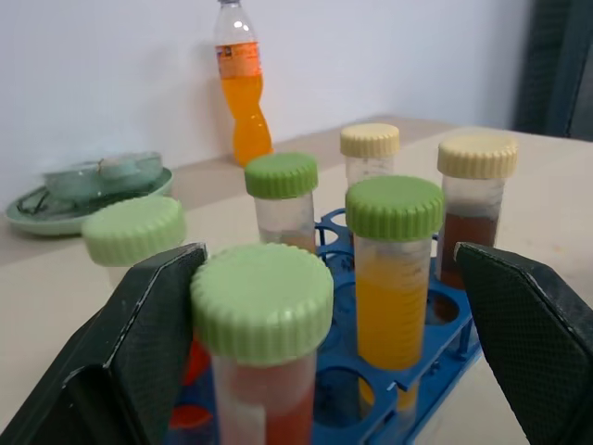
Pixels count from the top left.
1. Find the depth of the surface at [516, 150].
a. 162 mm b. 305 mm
a. 162 mm
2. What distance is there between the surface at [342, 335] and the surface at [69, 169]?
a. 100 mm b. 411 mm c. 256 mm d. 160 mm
b. 411 mm
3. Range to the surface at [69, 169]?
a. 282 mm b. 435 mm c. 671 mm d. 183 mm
b. 435 mm
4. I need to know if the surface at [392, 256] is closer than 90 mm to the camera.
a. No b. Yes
a. No
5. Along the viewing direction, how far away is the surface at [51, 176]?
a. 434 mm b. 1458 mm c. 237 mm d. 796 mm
a. 434 mm
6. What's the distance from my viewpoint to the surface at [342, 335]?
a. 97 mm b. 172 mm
b. 172 mm
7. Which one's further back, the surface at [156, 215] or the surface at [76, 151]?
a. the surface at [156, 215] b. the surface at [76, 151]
b. the surface at [76, 151]
